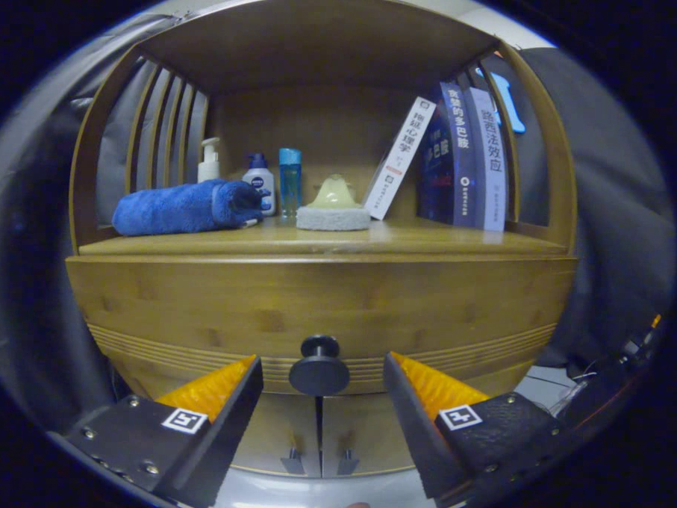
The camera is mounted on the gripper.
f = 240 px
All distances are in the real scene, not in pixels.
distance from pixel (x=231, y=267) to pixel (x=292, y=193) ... 29.8 cm
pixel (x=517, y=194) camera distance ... 26.2 cm
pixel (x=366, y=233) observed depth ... 21.1 cm
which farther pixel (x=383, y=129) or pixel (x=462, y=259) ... Pixel (x=383, y=129)
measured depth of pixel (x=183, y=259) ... 15.4 cm
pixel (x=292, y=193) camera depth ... 42.1 cm
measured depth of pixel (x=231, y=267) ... 15.5 cm
